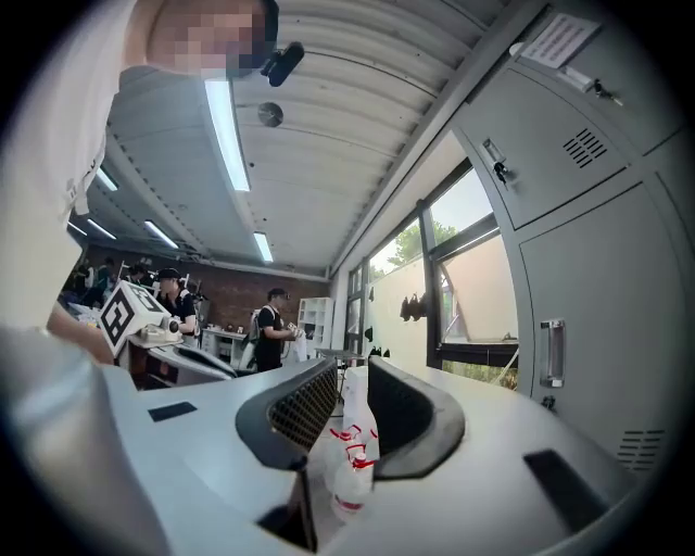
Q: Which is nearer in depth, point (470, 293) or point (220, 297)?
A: point (470, 293)
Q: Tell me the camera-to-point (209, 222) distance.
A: approximately 8.7 ft
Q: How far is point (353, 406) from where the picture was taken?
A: approximately 3.9 ft
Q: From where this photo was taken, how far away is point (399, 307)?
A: approximately 6.3 ft
